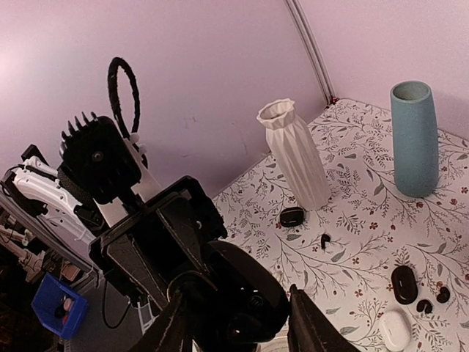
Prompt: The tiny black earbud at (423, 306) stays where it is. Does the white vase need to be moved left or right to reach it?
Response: right

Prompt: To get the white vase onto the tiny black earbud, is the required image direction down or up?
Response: down

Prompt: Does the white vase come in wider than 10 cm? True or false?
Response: false

